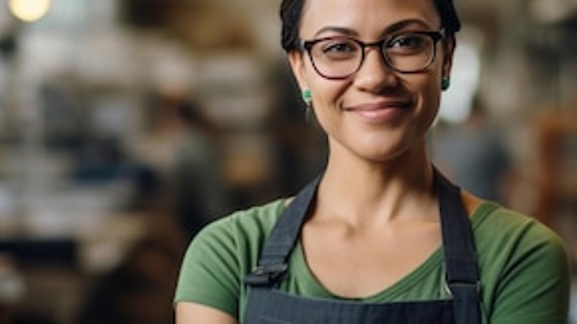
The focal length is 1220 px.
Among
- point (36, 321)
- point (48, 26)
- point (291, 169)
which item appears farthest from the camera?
point (291, 169)

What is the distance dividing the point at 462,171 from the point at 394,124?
6169 mm

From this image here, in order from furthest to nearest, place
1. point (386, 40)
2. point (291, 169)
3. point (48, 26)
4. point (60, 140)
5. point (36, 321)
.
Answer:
point (291, 169)
point (48, 26)
point (60, 140)
point (36, 321)
point (386, 40)

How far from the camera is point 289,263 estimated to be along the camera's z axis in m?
1.47

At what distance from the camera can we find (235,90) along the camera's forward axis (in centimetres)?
1195

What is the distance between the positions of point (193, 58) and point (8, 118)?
5296mm

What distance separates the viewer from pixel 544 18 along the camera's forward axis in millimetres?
9473

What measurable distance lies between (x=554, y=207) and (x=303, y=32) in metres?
6.86

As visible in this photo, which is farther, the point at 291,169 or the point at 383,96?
the point at 291,169

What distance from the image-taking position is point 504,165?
7.79 metres

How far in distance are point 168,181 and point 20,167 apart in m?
0.98

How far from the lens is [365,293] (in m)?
1.44

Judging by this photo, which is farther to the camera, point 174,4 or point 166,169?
point 174,4

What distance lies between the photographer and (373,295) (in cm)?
144

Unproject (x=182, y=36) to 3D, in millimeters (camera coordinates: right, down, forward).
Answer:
(-1178, -1389, 13623)

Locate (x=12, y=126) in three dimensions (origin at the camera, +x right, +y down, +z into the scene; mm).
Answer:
(-1702, -220, 7617)

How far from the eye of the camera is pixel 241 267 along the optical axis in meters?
1.49

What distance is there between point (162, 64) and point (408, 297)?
9.19 m

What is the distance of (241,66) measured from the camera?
11945 millimetres

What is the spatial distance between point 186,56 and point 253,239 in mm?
10640

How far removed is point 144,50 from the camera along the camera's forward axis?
9842 mm

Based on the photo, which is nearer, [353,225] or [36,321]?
[353,225]

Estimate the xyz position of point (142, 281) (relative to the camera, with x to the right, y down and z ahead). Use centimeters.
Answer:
(-79, 64, 658)
